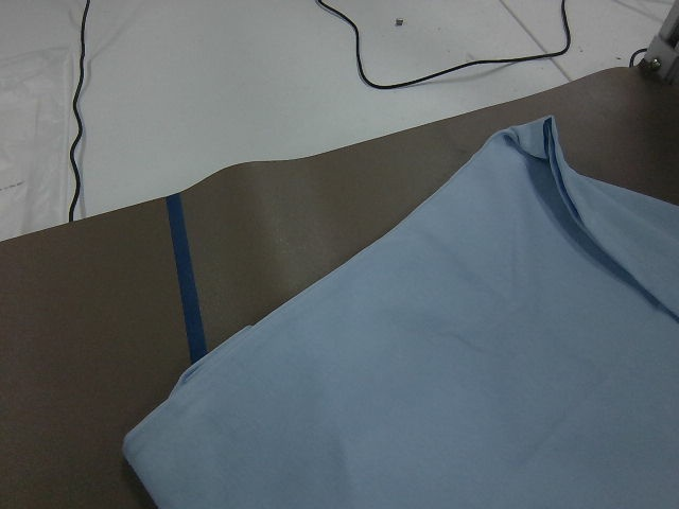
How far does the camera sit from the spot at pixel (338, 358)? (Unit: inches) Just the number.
10.8
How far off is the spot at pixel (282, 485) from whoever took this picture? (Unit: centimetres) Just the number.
24.2
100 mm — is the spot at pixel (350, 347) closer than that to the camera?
No
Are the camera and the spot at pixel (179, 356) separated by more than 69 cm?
No
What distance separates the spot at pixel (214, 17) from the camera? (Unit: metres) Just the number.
0.630
